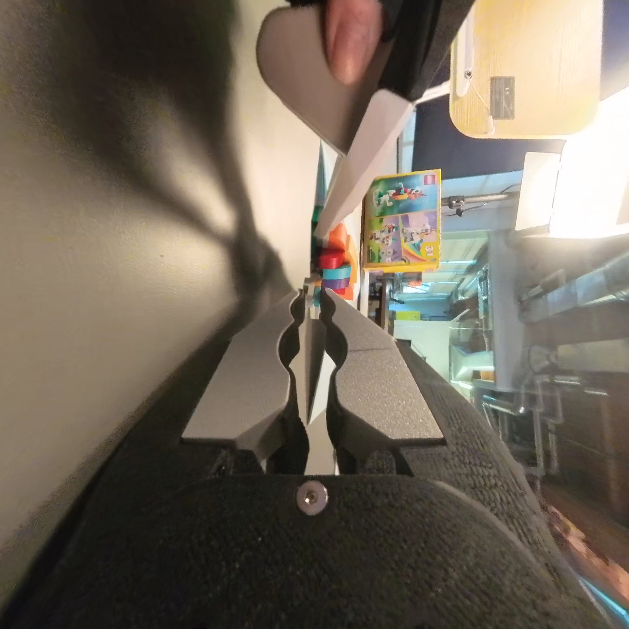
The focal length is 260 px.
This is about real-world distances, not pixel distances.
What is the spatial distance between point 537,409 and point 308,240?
519.0 centimetres

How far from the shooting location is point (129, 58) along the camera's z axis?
0.069 m

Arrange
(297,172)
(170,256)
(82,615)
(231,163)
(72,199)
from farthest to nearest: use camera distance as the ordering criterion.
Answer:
(297,172), (231,163), (170,256), (72,199), (82,615)

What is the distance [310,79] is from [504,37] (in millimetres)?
584

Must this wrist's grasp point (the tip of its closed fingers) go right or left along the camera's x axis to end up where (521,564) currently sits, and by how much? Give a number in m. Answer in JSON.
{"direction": "right", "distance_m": 0.034}

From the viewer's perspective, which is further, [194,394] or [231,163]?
[231,163]

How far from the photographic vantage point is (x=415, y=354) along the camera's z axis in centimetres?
9.0

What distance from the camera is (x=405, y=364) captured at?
86mm

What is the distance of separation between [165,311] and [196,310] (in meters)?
0.013

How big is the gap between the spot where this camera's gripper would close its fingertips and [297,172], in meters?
0.093

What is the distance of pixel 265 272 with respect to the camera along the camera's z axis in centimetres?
14.4

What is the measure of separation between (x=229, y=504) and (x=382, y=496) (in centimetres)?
2.9

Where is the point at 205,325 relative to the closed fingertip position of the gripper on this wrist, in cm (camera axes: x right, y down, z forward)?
(-4.1, 1.8, -5.4)

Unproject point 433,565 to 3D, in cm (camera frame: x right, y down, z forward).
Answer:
(1.9, 4.0, 4.2)

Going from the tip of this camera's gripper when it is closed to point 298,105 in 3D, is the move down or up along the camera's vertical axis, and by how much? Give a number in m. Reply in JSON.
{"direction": "up", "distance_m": 0.067}

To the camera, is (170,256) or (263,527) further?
(170,256)

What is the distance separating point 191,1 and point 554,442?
556.1 cm

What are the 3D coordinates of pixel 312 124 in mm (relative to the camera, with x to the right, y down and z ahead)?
(-1, -75, 105)

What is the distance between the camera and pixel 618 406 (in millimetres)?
2888

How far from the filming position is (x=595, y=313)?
126.02 inches

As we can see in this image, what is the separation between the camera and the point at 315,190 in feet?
0.746

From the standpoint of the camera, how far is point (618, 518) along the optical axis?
2.871 meters

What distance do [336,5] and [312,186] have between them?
13.9cm

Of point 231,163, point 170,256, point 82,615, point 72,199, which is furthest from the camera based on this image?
point 231,163

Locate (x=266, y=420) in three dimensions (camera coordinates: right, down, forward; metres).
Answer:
(-0.012, 0.027, 0.068)

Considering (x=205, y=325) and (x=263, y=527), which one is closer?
(x=263, y=527)

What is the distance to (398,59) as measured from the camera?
8.4cm
